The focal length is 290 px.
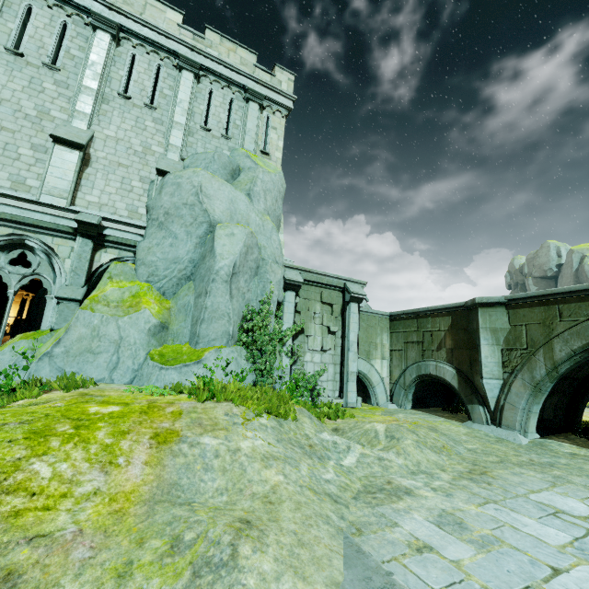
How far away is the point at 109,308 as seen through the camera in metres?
8.62

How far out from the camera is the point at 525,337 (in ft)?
33.8

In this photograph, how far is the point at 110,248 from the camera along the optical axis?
10.5m

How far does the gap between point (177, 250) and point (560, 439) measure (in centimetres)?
1469

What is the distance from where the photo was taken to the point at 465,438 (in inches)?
382

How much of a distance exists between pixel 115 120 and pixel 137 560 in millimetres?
13906

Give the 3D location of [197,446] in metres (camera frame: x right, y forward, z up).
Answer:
(-1.54, 4.68, -2.42)

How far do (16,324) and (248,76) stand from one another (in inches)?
621

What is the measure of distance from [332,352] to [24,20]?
17558mm

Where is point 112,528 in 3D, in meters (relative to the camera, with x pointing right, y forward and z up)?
(-1.92, 3.11, -2.47)

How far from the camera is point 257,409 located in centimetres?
627

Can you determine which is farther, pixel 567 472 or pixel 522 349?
pixel 522 349

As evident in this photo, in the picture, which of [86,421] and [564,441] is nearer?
[86,421]

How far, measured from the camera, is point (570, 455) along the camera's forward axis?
8539mm

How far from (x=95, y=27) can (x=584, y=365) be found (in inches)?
883

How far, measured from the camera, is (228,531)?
309 centimetres

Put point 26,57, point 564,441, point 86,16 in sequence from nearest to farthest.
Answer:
point 564,441, point 26,57, point 86,16

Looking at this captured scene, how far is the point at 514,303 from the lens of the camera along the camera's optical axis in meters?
10.7

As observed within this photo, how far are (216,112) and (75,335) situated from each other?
11.3 m

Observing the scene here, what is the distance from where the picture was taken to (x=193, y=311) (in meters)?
9.48

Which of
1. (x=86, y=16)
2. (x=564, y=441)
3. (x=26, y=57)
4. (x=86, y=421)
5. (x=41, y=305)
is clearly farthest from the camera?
(x=41, y=305)

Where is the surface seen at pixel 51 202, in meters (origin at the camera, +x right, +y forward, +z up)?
(-7.91, 9.60, 2.99)

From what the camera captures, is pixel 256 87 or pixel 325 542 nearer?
pixel 325 542
